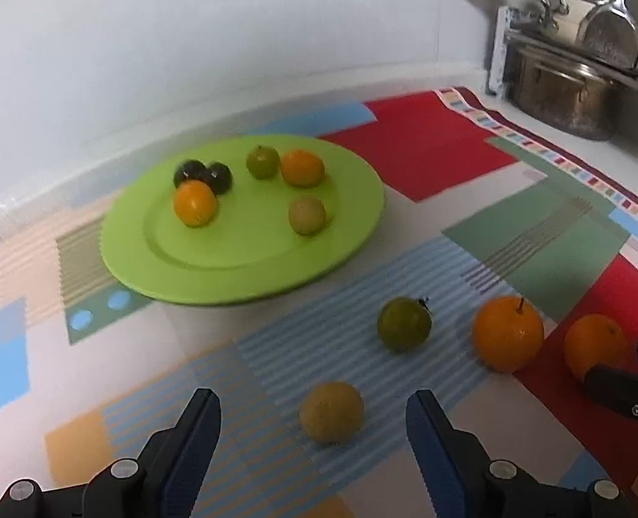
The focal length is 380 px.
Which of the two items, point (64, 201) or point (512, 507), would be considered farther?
point (64, 201)

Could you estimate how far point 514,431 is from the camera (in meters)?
0.15

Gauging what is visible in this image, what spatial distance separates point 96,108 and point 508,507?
1.266 feet

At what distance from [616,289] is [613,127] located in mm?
413

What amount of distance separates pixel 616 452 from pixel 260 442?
189mm

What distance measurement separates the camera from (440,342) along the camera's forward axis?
19.6cm

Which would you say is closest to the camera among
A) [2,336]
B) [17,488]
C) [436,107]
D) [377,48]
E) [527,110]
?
[17,488]

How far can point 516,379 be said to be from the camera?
174 mm

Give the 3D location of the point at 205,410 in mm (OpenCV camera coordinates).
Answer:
(-33, 43, 99)

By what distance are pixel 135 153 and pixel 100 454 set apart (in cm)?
27.3

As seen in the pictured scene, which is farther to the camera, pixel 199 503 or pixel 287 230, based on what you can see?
pixel 287 230

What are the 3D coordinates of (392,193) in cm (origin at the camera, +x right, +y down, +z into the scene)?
(6.2, -5.6, 31.0)

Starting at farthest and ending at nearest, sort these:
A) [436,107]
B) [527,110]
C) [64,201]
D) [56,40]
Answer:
[527,110]
[436,107]
[64,201]
[56,40]

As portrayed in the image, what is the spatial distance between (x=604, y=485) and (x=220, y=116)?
1.296ft

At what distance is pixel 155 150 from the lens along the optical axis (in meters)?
0.33

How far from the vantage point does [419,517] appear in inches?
4.98

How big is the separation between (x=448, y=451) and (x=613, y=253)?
0.948ft

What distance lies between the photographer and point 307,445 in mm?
155

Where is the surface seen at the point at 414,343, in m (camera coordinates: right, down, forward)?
(0.049, 0.042, 0.183)

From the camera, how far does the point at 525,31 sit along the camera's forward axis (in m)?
0.45

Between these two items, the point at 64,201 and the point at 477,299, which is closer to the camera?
the point at 477,299

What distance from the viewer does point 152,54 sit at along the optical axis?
11.34 inches

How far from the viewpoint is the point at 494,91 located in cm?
54.8
